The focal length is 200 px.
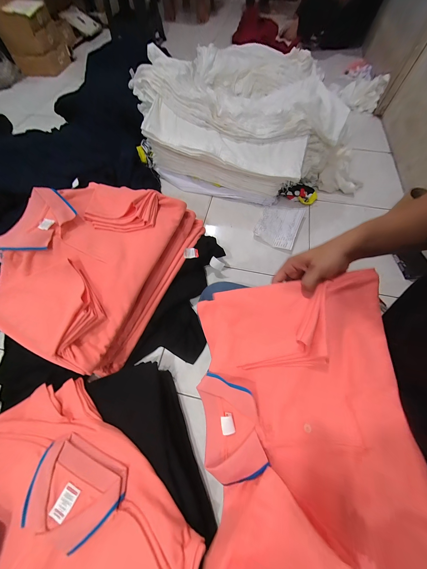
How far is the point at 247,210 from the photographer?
0.80 metres

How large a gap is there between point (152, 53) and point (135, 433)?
1.09 metres

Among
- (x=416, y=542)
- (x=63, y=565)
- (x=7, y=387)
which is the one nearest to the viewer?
(x=416, y=542)

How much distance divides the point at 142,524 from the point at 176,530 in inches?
2.44

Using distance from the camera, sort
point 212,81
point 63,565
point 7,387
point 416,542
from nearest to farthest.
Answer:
1. point 416,542
2. point 63,565
3. point 7,387
4. point 212,81

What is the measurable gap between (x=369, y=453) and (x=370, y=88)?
191.0 cm

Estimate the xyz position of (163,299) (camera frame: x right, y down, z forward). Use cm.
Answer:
(-15.0, 4.4, 59.2)

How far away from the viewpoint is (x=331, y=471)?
0.929 feet

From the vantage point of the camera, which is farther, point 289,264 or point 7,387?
point 7,387

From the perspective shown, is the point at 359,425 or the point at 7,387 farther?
the point at 7,387

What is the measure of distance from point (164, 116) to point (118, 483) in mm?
1021

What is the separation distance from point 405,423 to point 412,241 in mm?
266

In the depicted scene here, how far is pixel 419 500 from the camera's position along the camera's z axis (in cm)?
23.3

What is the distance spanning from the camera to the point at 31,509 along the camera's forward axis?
1.201 feet

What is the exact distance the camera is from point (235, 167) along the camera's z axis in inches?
27.23

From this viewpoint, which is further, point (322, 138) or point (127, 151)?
point (127, 151)

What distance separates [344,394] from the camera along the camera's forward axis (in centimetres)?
31.8

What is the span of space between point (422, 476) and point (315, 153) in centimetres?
89.4

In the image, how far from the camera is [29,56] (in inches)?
48.13

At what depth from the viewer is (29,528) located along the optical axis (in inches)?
13.79

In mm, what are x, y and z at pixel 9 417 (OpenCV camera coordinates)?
(-448, 292, 436)

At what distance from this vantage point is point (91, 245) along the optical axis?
0.51 metres

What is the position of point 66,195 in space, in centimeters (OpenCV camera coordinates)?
(-39.4, -24.1, 53.5)
